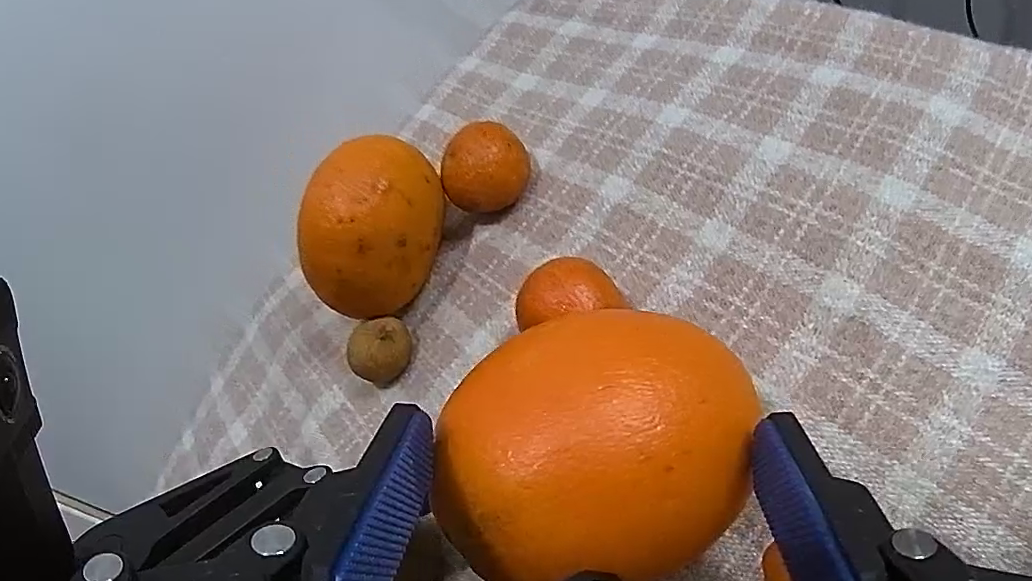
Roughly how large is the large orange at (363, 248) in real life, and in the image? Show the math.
Actual size ≈ 7.3 cm
Edge pixels: (347, 315), (391, 136)
Apparent size = √((391 - 347)² + (315 - 136)²) = 184 px
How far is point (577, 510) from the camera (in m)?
0.106
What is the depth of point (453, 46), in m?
0.354
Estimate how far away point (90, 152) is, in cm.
23.1
